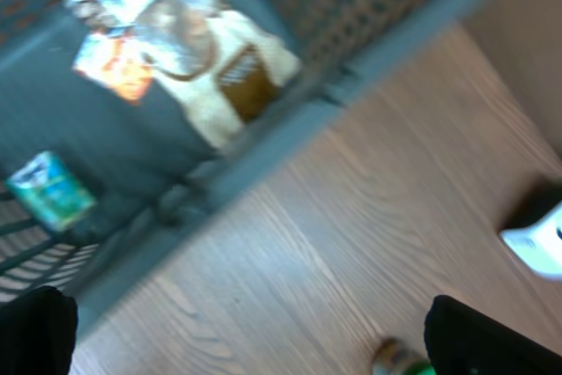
How far ahead of the fingertips is the small blue-green pack, measured along the gripper's pointing direction?
26.4 cm
Sideways, where's the small blue-green pack compared to the fingertips?
20.4 cm to the left
